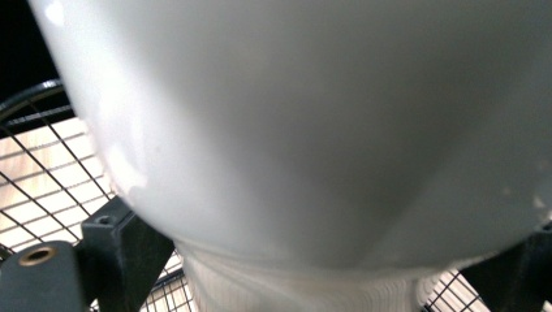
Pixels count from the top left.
Depth reading at the spot at (61, 156)? Report lengths in inches.
14.6
